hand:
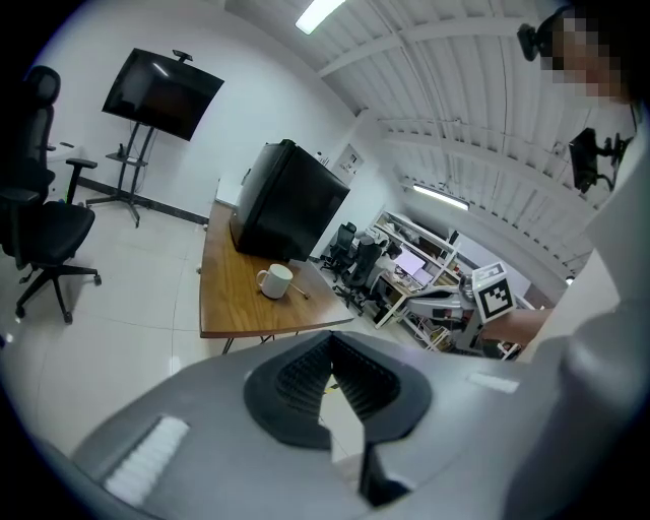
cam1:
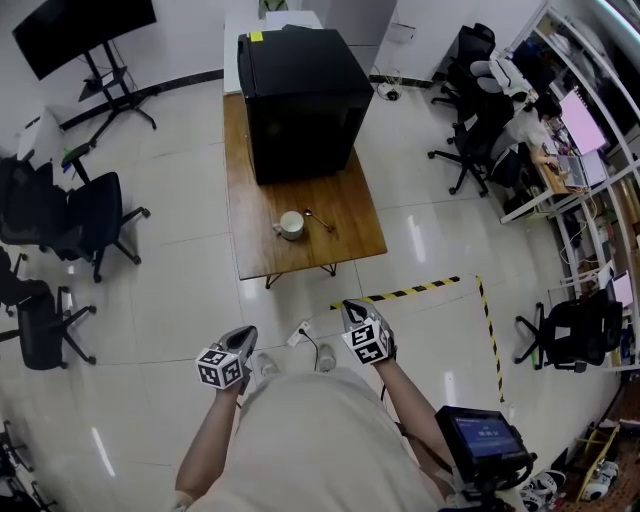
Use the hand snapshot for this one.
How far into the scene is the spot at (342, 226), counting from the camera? 3.00 m
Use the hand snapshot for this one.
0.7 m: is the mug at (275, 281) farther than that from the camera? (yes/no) No
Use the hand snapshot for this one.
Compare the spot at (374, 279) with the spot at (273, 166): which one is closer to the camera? The spot at (273, 166)
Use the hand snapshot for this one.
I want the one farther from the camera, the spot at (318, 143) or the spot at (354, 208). The spot at (354, 208)
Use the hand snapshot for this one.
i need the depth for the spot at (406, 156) 2.60 m
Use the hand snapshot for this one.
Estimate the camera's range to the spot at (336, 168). 2.26 m
